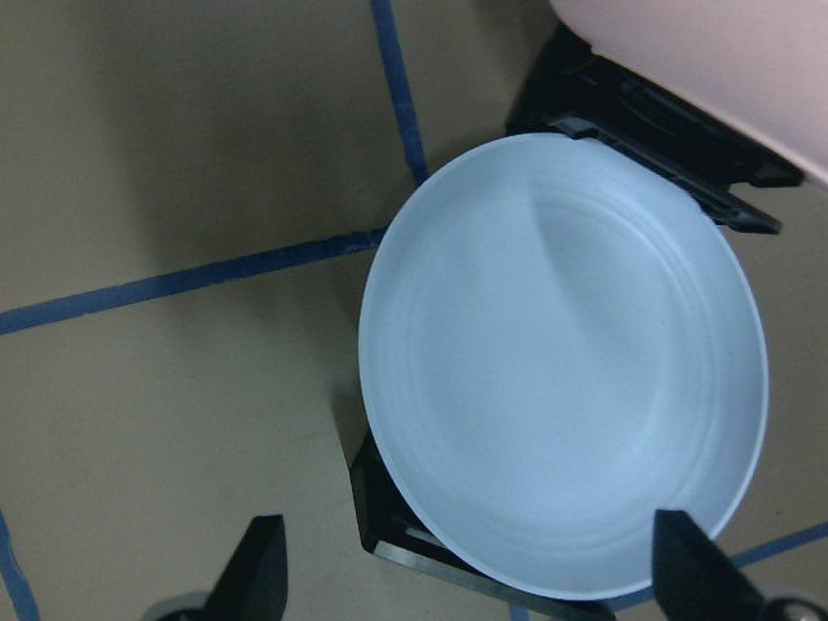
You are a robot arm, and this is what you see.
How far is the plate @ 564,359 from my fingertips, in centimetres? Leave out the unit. 15
